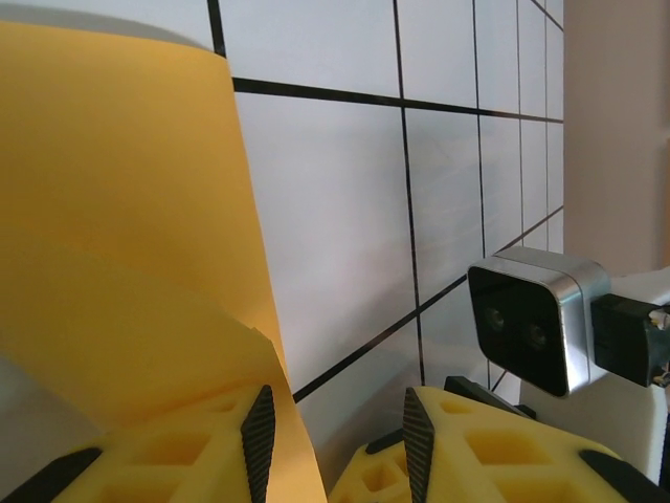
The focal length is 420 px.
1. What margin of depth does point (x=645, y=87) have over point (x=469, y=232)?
~22.2 cm
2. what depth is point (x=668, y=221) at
~50.0 cm
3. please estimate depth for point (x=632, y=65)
~48.4 cm
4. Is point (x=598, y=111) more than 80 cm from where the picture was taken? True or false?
false
